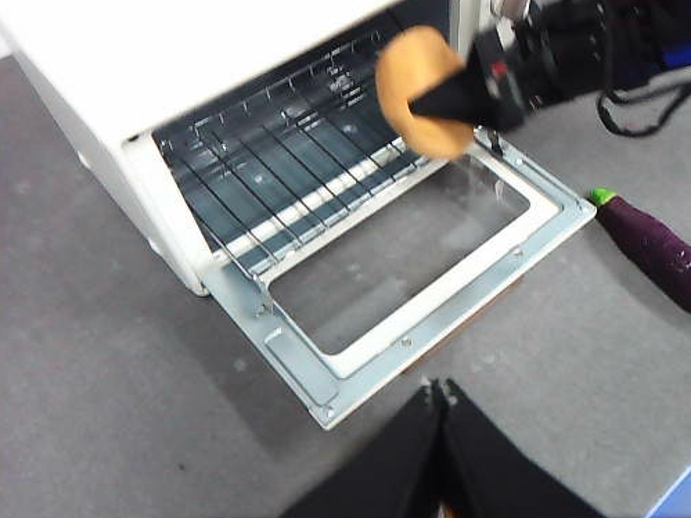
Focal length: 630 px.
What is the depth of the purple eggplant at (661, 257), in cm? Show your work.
Real size ≈ 4.1 cm
Edges: (648, 276), (677, 236)
Size in the image = √((677 - 648)² + (276 - 236)²) = 49 px
Depth = focal length · real size / size in the image = 630 · 4.1 / 49 = 52.7 cm
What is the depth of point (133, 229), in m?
0.57
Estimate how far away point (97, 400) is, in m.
0.48
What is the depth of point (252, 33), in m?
0.40
